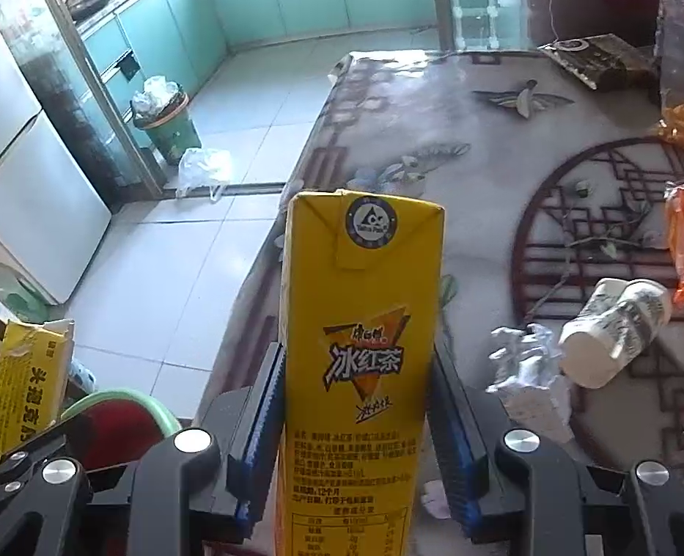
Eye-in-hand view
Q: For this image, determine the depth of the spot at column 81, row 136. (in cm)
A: About 161.6cm
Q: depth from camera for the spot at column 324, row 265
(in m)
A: About 0.104m
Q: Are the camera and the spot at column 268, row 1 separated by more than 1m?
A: Yes
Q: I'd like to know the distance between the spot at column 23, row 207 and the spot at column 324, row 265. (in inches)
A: About 66.6in
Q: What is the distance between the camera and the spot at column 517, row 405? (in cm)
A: About 25.3cm
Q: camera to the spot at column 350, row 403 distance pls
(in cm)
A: About 10.7cm
